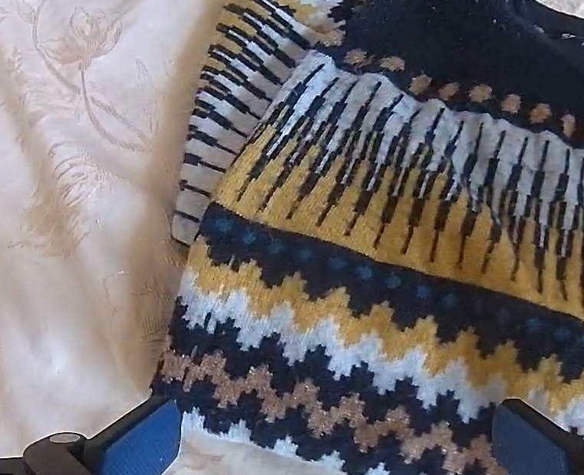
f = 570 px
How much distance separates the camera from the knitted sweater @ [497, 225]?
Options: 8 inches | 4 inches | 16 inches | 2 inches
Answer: 8 inches
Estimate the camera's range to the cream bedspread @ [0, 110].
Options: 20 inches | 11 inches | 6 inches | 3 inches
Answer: 11 inches
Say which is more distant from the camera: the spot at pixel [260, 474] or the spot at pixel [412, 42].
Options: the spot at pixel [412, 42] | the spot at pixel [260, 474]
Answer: the spot at pixel [412, 42]
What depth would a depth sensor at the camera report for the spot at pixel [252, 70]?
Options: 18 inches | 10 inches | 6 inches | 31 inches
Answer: 10 inches
